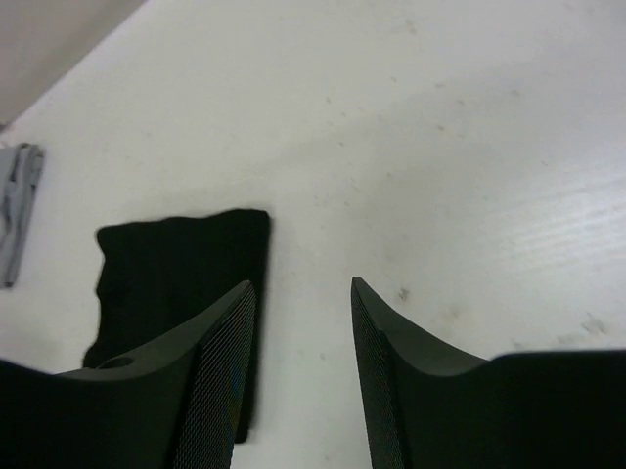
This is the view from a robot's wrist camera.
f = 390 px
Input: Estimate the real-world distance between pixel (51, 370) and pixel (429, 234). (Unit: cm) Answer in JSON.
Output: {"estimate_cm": 46.7}
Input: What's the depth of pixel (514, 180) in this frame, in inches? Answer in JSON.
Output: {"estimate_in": 8.5}
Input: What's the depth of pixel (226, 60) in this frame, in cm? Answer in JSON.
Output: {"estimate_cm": 37.5}
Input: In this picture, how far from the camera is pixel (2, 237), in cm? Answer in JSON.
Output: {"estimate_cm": 55.3}
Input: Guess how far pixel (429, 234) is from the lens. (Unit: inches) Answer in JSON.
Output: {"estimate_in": 9.3}
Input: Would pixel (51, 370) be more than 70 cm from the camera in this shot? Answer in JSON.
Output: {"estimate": false}
